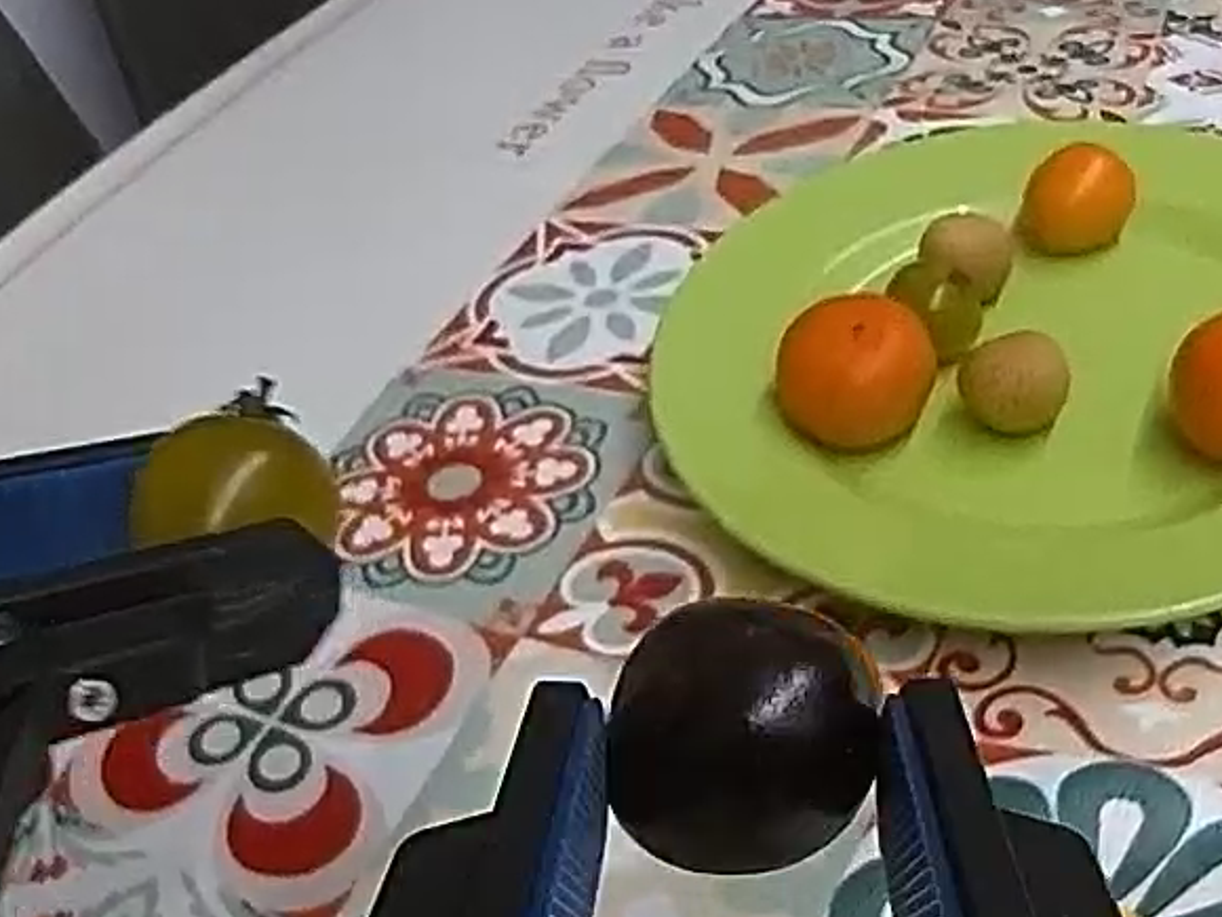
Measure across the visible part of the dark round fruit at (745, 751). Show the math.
Real span ≈ 2.8 cm
Edges: (745, 597), (745, 875)
Span in pixels = 875 - 597 = 278 px
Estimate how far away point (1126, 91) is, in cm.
48.6
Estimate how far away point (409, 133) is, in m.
0.566
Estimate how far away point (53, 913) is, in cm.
25.8
